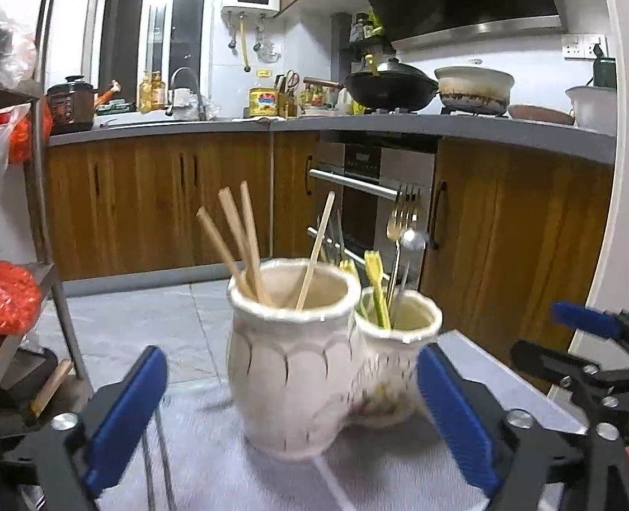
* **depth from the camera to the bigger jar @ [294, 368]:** 19 centimeters.
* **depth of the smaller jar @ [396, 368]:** 24 centimeters.
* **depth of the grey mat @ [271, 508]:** 19 centimeters.
